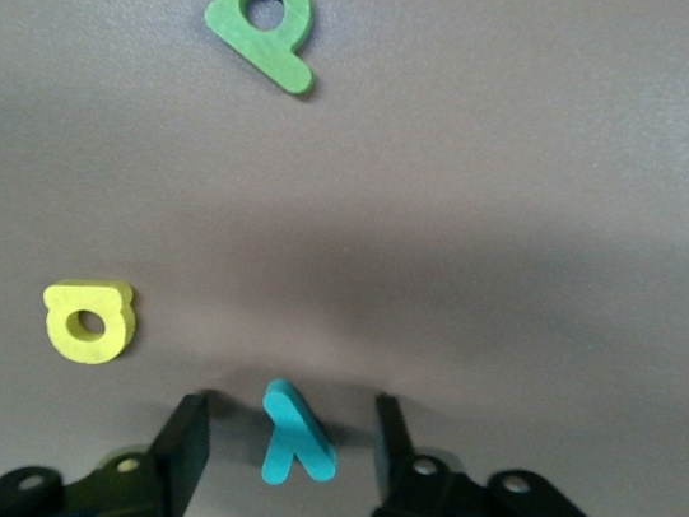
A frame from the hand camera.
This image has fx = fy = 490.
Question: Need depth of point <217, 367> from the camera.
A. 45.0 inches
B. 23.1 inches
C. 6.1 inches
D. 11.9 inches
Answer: C

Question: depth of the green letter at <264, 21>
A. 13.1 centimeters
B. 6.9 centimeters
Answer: A

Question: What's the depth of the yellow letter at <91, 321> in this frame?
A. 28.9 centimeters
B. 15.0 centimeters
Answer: B

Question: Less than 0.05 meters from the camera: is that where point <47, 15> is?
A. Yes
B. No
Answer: B

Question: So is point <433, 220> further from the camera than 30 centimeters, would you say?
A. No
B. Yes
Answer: A

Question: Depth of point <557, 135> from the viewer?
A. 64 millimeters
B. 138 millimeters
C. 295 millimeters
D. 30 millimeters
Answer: B

